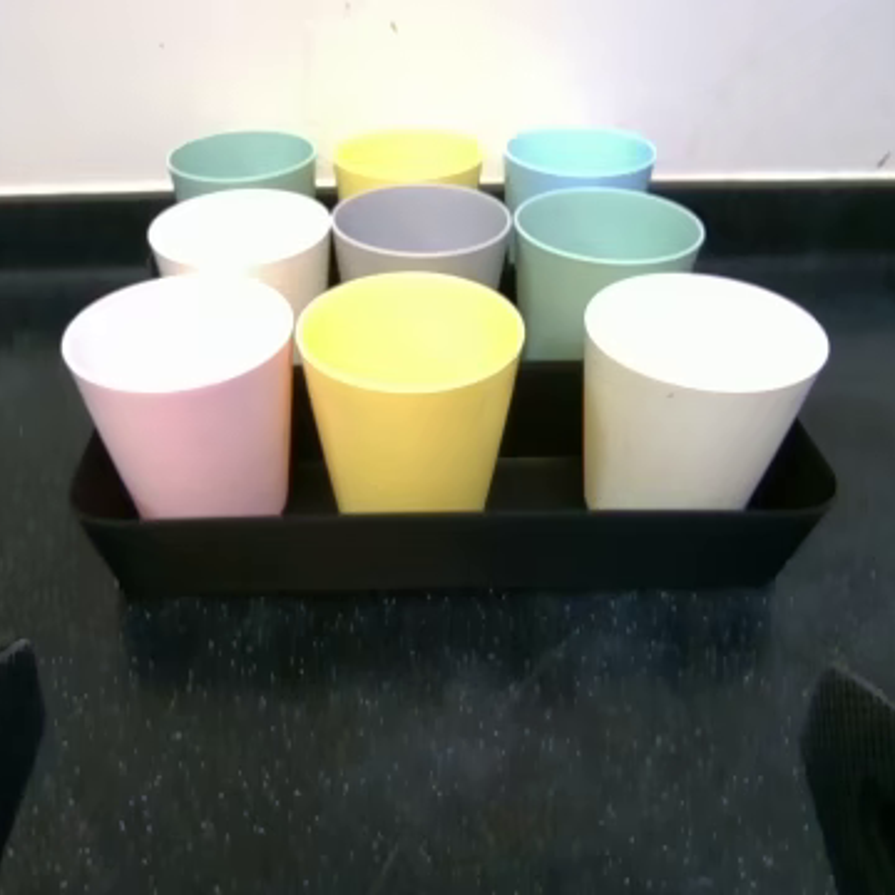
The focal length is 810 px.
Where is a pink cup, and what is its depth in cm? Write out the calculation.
Pixel: (175, 346)
Endpoints: (177, 277), (177, 515)
Size in the image = 515 - 277 = 238 px
Real size ≈ 8.6 cm
Distance = focal length * real size / size in the image = 810 * 8.6 / 238 = 29.3 cm
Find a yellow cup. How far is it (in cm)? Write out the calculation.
Pixel: (411, 336)
Endpoints: (410, 272), (410, 510)
Size in the image = 510 - 272 = 238 px
Real size ≈ 8.6 cm
Distance = focal length * real size / size in the image = 810 * 8.6 / 238 = 29.3 cm
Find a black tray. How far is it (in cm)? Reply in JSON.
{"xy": [538, 543], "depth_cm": 27.5}
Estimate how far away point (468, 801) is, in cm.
23.4
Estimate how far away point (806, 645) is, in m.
0.275
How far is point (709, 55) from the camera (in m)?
0.435
